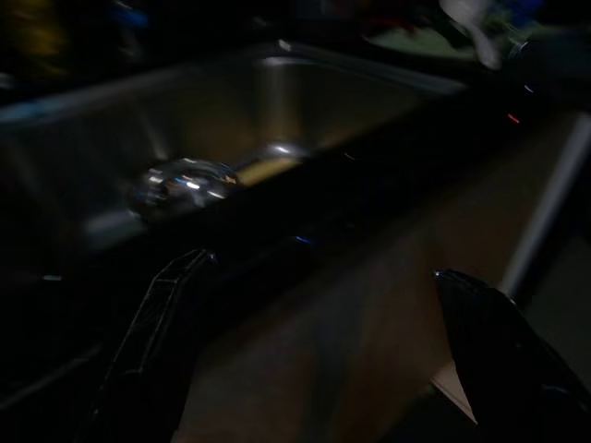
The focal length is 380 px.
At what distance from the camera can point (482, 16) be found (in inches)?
23.20

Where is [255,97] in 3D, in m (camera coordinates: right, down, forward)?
(-0.076, -0.212, 0.655)

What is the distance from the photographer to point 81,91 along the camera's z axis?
1.635ft

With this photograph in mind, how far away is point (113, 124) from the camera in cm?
53.0

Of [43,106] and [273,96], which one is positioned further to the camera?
[273,96]

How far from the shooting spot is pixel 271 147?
27.74 inches

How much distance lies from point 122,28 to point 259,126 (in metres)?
0.259

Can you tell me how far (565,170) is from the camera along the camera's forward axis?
0.690 meters

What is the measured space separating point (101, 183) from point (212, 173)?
0.163m

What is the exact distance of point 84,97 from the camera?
497mm

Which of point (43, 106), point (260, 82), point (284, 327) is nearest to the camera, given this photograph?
point (284, 327)

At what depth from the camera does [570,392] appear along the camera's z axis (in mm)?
62

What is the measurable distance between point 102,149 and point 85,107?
0.196ft

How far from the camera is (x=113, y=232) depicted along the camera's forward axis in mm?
558

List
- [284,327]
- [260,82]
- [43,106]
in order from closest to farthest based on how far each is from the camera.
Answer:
[284,327] < [43,106] < [260,82]

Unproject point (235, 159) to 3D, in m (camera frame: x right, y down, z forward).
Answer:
(-0.117, -0.109, 0.688)

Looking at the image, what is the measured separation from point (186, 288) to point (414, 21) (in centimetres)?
69.5

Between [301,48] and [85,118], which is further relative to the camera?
[301,48]

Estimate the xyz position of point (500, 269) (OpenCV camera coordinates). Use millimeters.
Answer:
(433, 111, 792)

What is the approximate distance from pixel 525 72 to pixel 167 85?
0.487 metres

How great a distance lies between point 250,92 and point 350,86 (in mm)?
175

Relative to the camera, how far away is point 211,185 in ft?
1.912

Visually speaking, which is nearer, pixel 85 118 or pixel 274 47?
pixel 85 118
